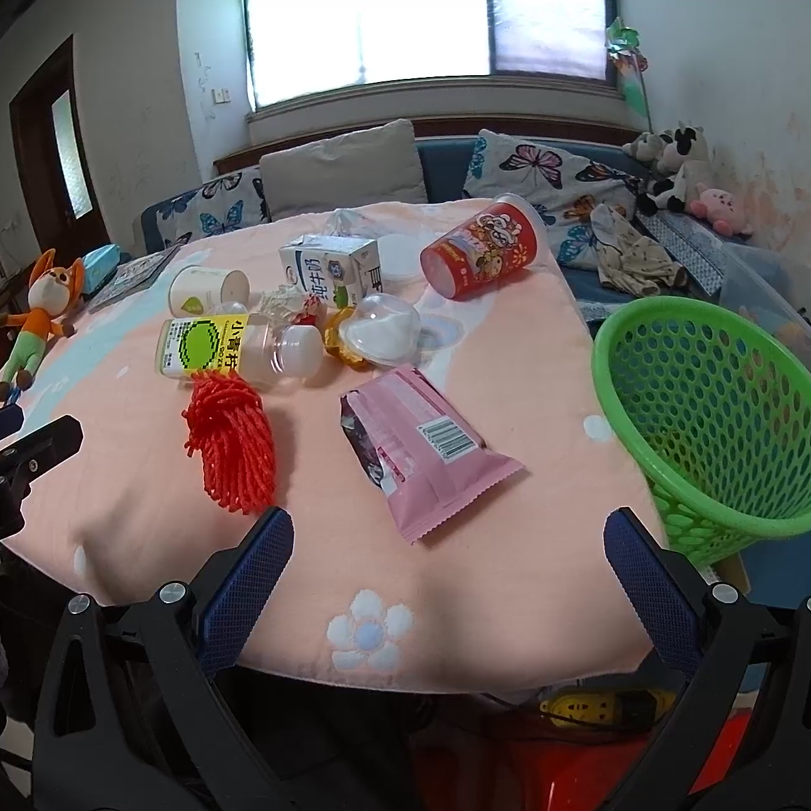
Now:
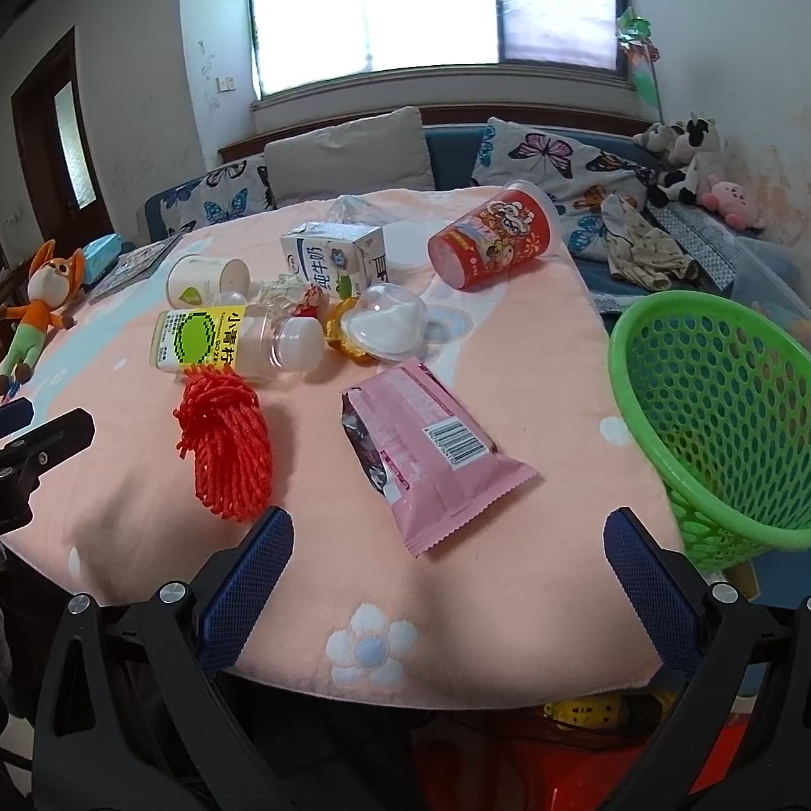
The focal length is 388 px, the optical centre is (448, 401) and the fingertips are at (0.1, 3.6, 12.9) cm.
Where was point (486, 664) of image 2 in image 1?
[478, 646]
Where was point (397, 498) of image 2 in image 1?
[393, 490]
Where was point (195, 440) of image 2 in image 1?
[202, 440]
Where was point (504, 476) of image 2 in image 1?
[492, 469]
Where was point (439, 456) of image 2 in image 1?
[432, 451]
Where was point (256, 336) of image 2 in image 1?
[258, 343]
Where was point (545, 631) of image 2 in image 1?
[534, 615]
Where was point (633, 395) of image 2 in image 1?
[616, 396]
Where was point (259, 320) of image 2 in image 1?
[261, 328]
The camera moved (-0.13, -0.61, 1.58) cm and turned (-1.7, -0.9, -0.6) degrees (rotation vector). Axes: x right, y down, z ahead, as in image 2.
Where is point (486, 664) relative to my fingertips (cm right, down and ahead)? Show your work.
Match in image 1: (478, 646)
Lens distortion: too large to triangulate
Estimated depth ≈ 14.3 cm
Right of the camera ≈ 1.7 cm
Down from the camera ≈ 11.8 cm
Offset = (right, down, depth) − fingertips = (1.7, 11.8, 14.3) − (0.1, 3.6, 12.9) = (1.6, 8.2, 1.4) cm
Between the fingers? no
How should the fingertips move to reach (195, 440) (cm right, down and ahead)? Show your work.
Match in image 1: (202, 440)
Lens distortion: large, but it has little effect on this depth
Corrected for the turn = (202, 440) rotated by (1.7, 0.9, 0.6) degrees = (211, 426)
Parallax in x = 211 − 195 = 16 px
Pixels from centre = 211 − 448 = -237 px
Depth = (focal length × move right − pixels from centre × move ahead) ÷ parallax = (388 × (-0.13) − (-237) × 1.58) ÷ 16 = (-50.44 − (-374.46)) ÷ 16 = 324.02 ÷ 16 = 20.3 cm
Right of the camera ≈ -15.8 cm
Down from the camera ≈ 2.4 cm
Offset = (right, down, depth) − fingertips = (-15.8, 2.4, 20.3) − (0.1, 3.6, 12.9) = (-15.9, -1.2, 7.4) cm
Between the fingers? no
